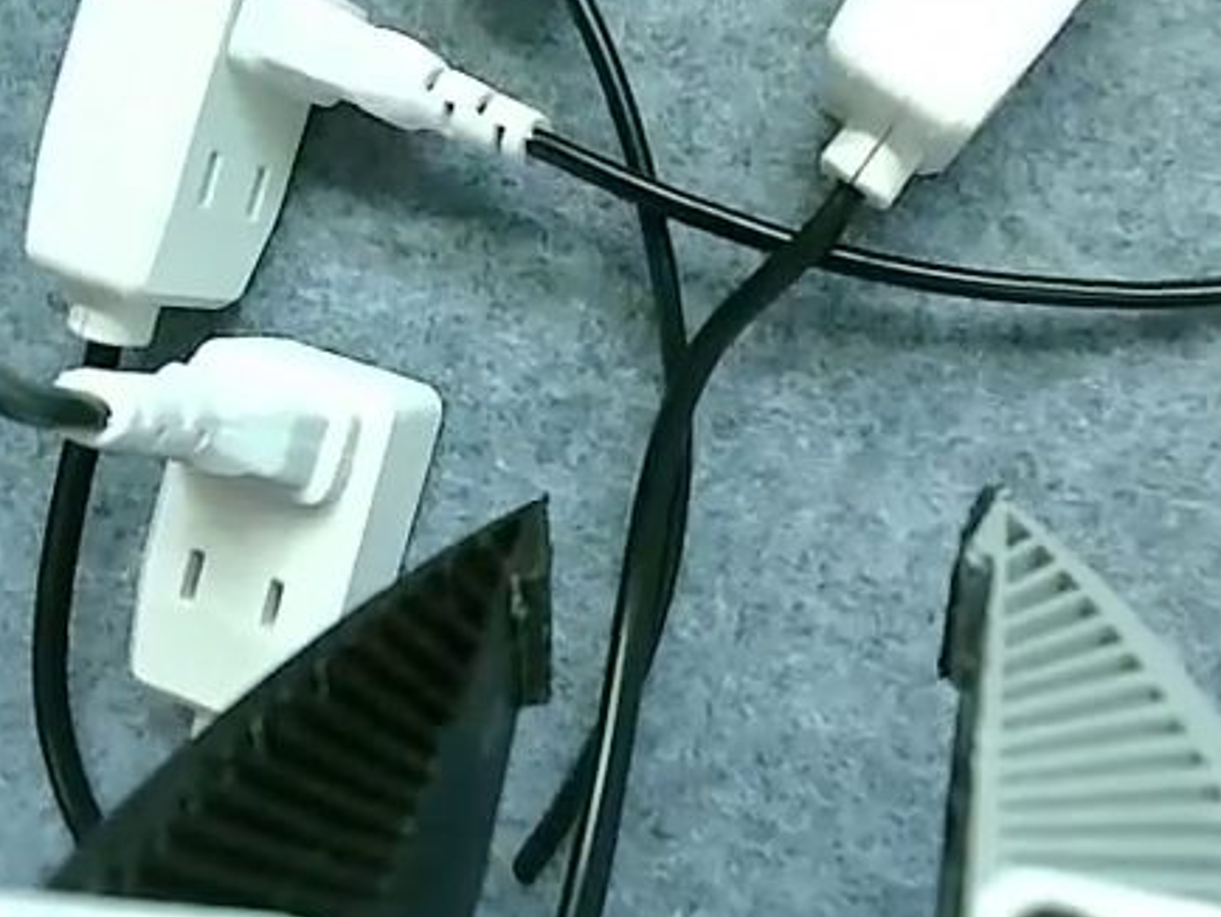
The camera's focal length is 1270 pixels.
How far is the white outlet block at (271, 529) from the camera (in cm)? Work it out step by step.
True size ≈ 5.0 cm
Opposite edges: (134, 636), (439, 401)
Apparent size = √((439 − 134)² + (636 − 401)²) = 385 px
Depth = focal length × true size ÷ apparent size = 1270 × 5.0 ÷ 385 = 16.5 cm
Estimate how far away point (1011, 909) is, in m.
0.076
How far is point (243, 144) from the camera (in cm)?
16.6
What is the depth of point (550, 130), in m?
0.155
